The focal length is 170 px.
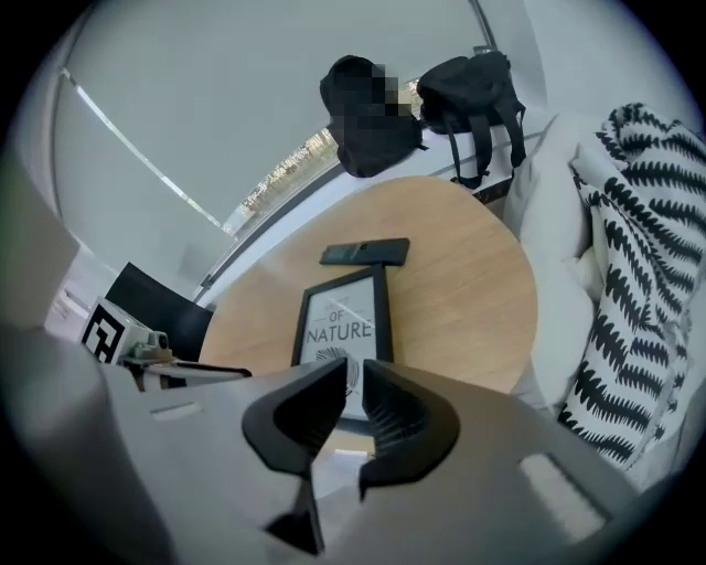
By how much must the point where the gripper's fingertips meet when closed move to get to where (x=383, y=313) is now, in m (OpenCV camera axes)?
(0.040, -0.012, 0.088)

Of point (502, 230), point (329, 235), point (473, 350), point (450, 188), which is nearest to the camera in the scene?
point (473, 350)

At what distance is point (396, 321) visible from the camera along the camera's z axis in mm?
193

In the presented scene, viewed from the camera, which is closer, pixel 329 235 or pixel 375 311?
pixel 375 311

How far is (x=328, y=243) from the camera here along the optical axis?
0.359 metres

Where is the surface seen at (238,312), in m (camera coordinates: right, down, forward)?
(-0.357, 0.103, 0.445)

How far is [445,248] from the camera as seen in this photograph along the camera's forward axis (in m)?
0.205

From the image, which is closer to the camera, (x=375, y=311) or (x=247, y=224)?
(x=375, y=311)

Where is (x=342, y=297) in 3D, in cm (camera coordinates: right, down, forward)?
(-1.9, 2.7, 24.4)

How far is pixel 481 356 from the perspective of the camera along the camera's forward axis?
5.07 inches

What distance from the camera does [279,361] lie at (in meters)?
0.260

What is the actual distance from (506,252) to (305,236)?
1.428ft

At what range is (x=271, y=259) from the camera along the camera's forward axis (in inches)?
19.33

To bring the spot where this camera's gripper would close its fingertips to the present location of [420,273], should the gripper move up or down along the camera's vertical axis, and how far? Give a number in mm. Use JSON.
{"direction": "up", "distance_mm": 61}

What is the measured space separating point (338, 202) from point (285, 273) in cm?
38.1

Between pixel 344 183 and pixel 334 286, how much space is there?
1.962 ft

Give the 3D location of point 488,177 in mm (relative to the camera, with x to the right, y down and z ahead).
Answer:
(573, -442, 539)

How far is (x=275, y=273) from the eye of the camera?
43.0 cm

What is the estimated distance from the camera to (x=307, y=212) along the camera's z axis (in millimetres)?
766

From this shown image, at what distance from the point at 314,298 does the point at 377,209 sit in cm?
21.8

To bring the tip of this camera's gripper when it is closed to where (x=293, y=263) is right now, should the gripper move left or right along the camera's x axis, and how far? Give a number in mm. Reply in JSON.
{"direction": "left", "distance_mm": 145}

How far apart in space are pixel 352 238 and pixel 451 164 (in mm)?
568

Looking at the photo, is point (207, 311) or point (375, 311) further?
point (207, 311)

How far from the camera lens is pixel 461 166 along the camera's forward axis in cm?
51.5

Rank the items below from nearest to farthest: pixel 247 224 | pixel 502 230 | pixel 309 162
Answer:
pixel 502 230
pixel 309 162
pixel 247 224

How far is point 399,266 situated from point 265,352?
0.297 metres

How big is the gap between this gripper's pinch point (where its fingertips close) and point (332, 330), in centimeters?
12.1
